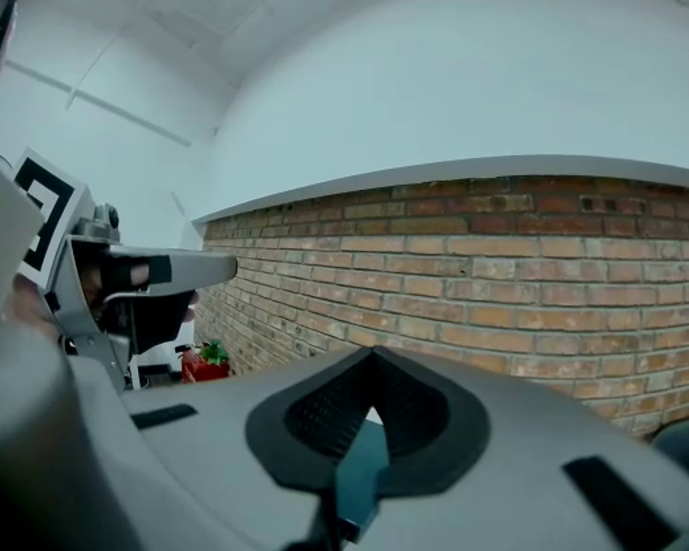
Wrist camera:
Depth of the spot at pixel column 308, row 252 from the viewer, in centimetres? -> about 77.6 centimetres
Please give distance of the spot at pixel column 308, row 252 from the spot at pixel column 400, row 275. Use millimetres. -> about 382 millimetres
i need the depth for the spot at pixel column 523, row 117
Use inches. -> about 9.7 inches
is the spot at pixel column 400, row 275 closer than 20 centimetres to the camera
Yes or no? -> no
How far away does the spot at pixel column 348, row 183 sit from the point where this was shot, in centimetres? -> about 55.9 centimetres
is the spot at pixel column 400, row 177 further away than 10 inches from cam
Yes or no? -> yes
